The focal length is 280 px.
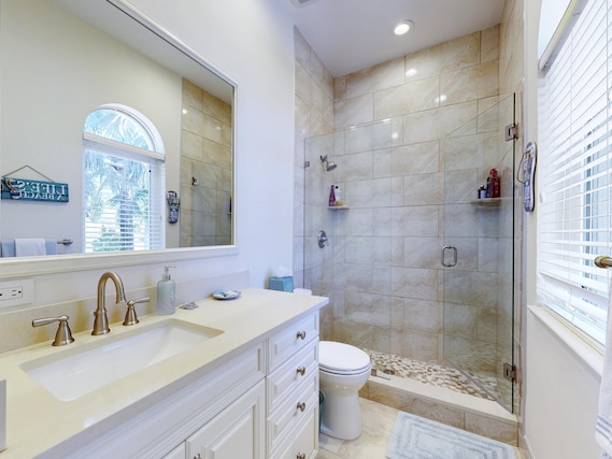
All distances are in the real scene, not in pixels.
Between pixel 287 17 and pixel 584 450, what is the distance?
9.30 ft

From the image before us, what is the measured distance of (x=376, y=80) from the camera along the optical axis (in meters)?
2.69

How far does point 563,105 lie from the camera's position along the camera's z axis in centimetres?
122

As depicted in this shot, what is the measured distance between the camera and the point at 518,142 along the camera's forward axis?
1.64 m

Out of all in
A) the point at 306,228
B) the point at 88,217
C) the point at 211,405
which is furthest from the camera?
the point at 306,228

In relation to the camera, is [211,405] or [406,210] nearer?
[211,405]

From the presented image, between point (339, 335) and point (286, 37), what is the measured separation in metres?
2.62

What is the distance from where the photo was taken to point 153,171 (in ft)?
4.13

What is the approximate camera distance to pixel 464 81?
2.32 meters

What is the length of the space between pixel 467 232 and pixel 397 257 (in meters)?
0.60

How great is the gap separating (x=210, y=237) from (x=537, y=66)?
1891 millimetres

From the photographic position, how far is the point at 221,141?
5.16 ft

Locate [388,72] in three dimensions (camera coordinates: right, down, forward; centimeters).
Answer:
(79, -149, 262)

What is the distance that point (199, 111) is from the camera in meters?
1.48

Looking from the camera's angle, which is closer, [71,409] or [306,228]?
[71,409]

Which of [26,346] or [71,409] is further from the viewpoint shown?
[26,346]

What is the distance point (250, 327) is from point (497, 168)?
2.06 m

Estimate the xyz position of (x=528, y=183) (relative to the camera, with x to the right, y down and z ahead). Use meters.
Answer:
(1.17, -0.24, 1.44)

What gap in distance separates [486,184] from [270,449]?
7.21ft

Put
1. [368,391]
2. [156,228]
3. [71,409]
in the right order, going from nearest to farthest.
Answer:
[71,409], [156,228], [368,391]

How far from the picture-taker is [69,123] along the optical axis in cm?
98

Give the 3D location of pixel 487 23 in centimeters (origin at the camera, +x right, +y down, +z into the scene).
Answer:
(143, -162, 216)

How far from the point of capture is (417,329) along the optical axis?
2.45m
